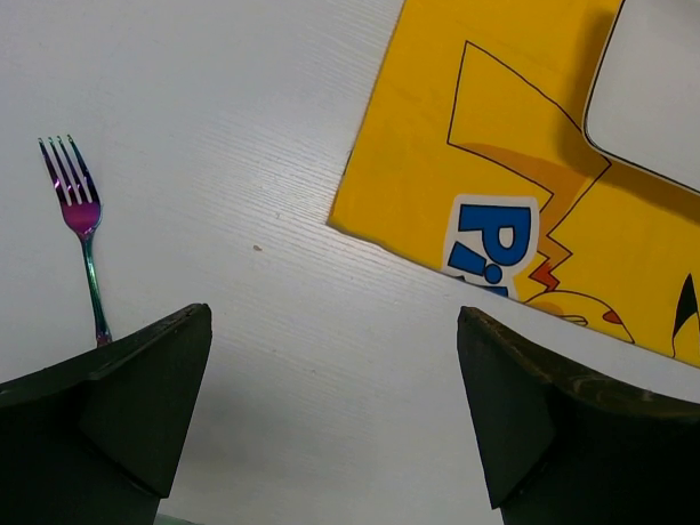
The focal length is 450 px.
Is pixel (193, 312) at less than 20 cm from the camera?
Yes
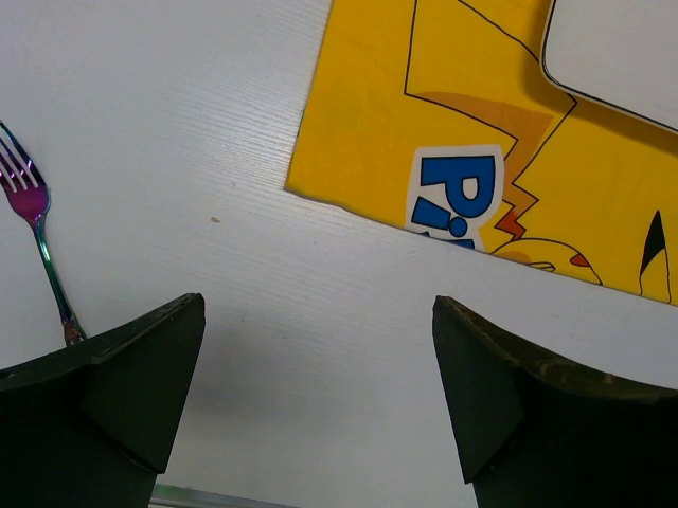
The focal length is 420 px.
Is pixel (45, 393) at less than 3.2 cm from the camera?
No
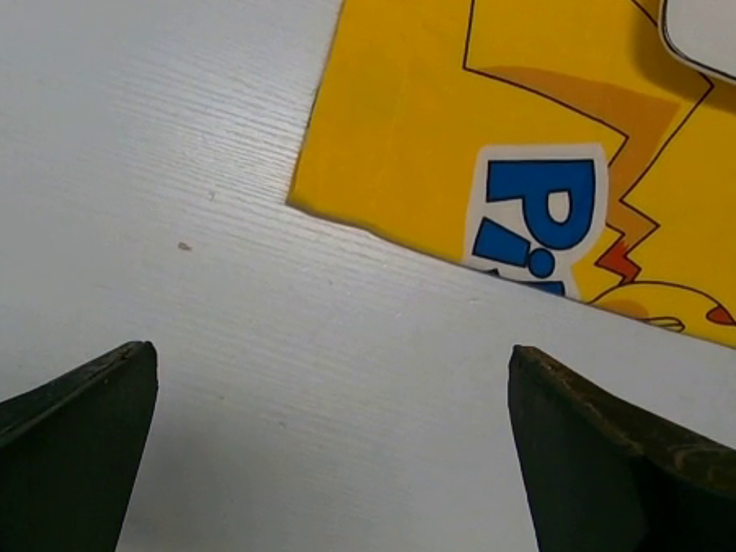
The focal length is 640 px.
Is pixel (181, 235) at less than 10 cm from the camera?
No
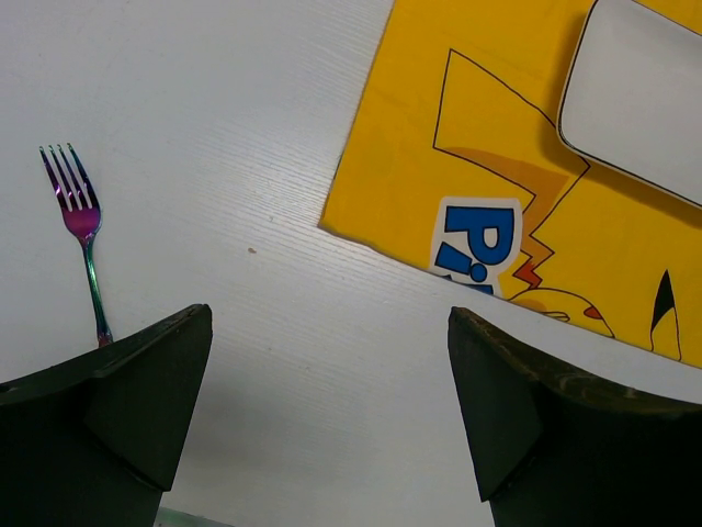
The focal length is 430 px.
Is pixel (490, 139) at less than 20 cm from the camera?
No
